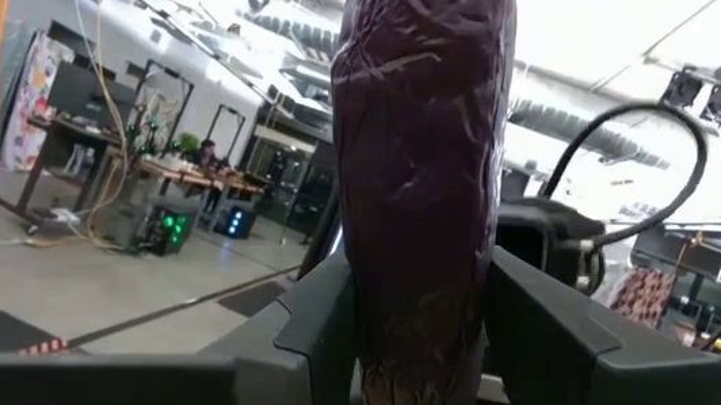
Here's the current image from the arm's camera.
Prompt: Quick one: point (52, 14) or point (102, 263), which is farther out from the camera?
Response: Point (52, 14)

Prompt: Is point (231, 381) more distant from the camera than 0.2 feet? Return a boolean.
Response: False

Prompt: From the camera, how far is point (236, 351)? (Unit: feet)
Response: 0.2 feet

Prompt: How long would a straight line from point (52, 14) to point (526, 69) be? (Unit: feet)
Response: 16.6 feet

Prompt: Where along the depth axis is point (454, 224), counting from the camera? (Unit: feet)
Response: 0.3 feet

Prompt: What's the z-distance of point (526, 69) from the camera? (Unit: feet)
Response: 13.6 feet

